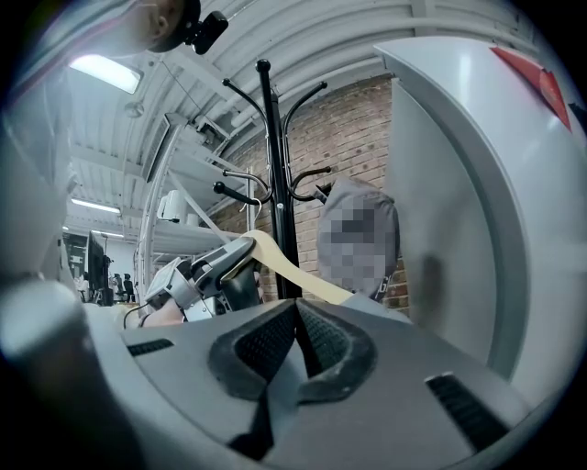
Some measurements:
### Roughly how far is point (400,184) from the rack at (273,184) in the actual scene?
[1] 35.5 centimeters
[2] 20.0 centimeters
1

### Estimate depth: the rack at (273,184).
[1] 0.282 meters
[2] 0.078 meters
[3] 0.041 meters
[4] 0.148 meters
1

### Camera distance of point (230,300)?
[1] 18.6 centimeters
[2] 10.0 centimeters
1

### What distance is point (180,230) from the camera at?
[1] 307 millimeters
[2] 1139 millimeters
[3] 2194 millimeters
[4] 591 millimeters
4

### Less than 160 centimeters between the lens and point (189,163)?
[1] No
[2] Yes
2

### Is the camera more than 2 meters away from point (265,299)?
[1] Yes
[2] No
2

